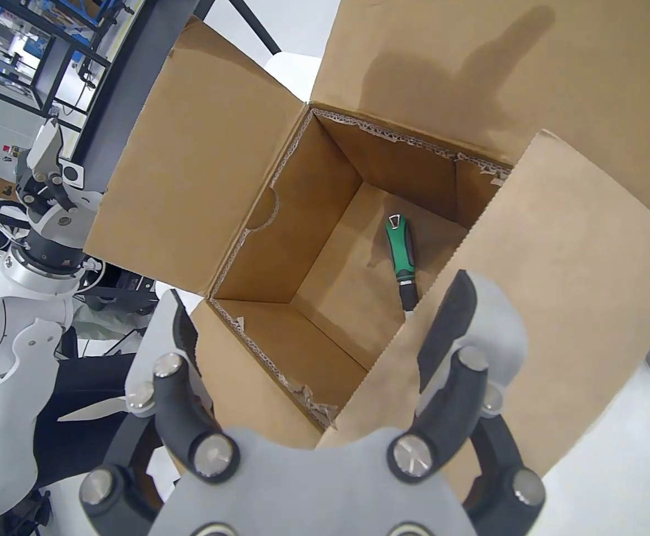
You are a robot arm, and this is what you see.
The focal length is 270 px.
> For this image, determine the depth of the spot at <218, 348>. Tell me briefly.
The distance from the camera to the spot at <218, 348> is 264 millimeters.
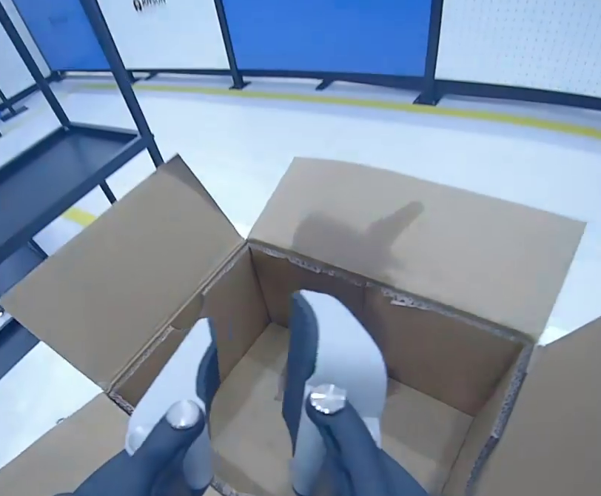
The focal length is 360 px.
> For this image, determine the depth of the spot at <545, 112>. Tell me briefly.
The distance from the camera to the spot at <545, 112> is 2050 millimeters.
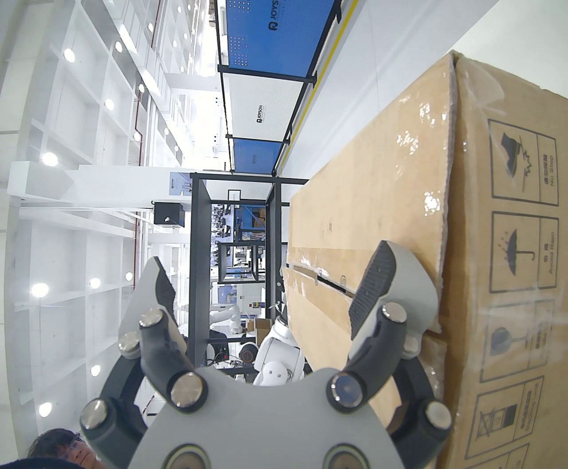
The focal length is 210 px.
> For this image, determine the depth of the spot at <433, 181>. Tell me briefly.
The distance from the camera to the spot at <433, 181> is 88 millimeters.
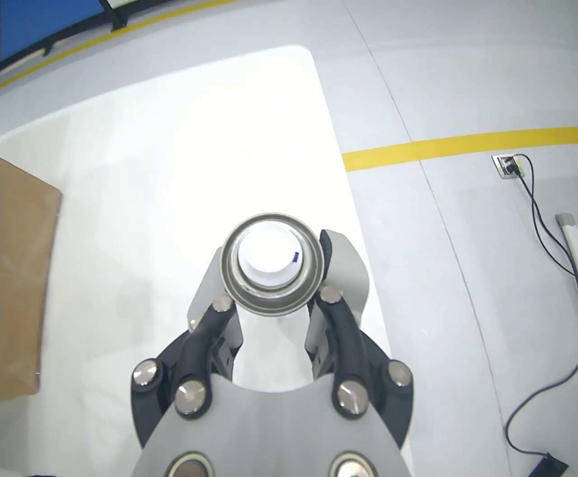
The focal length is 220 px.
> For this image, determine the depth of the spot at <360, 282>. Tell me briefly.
The distance from the camera to the spot at <360, 282> is 92 millimeters.
